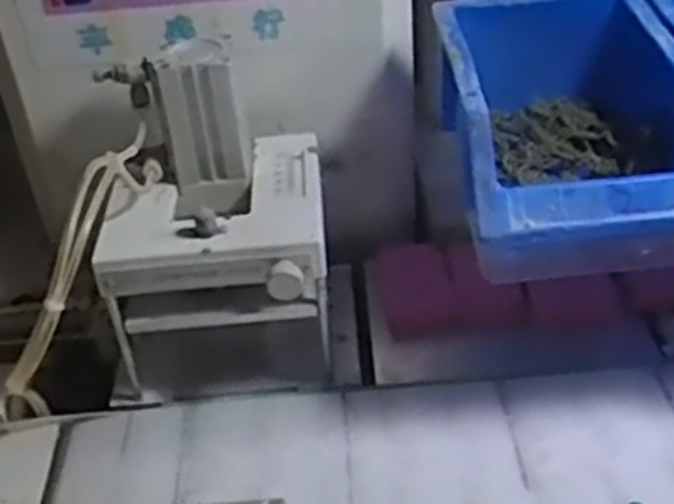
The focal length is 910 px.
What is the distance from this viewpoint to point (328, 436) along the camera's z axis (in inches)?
20.47

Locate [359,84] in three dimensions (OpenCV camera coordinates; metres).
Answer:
(0.015, -0.111, 0.613)

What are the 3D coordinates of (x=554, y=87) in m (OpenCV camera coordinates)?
(0.137, -0.103, 0.577)

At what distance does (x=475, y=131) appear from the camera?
45.0 cm

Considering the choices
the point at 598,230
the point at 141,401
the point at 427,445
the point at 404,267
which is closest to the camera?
the point at 598,230

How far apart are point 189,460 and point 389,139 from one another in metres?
0.274

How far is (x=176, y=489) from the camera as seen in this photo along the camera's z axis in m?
0.498

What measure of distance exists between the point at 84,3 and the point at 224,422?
27.4cm

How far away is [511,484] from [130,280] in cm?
23.9

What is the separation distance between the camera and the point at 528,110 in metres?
0.589

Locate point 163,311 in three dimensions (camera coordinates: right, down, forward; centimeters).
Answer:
(-10.2, 3.5, 53.3)

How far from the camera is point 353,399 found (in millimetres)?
546

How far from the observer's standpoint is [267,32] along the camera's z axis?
1.920 ft

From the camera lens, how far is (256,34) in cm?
58.6

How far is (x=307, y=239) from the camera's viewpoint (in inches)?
20.01

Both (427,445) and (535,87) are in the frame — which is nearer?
(427,445)

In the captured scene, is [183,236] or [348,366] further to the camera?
[348,366]

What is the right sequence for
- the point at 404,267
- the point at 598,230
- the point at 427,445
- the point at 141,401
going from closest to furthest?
the point at 598,230
the point at 427,445
the point at 141,401
the point at 404,267

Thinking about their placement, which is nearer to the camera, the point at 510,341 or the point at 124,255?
the point at 124,255

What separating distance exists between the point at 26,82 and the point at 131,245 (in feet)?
0.527

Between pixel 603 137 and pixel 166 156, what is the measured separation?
0.262 m

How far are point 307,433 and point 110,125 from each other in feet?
0.830

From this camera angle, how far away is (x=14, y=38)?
58.6 centimetres
